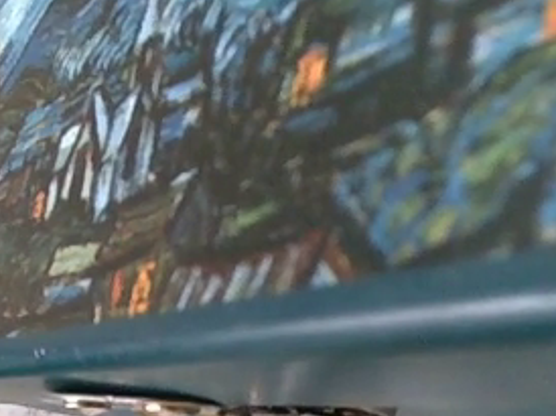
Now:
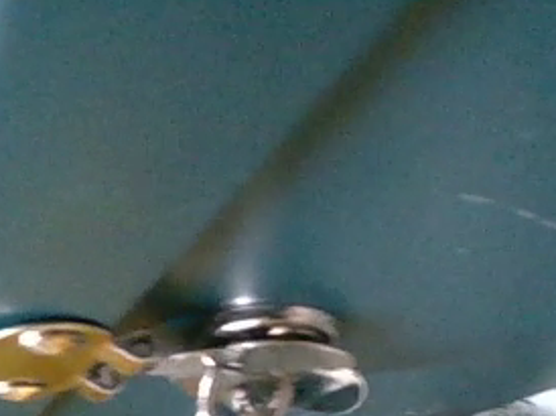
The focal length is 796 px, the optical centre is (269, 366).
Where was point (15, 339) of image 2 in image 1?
moved
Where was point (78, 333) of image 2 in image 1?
moved
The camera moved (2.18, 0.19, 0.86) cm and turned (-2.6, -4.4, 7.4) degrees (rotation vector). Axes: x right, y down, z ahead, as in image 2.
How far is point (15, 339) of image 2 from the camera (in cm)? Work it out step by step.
In image 1: it moved, so can't triangulate
Estimated depth ≈ 7.2 cm
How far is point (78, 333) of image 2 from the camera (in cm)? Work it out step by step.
In image 1: it moved, so can't triangulate
Estimated depth ≈ 7.2 cm
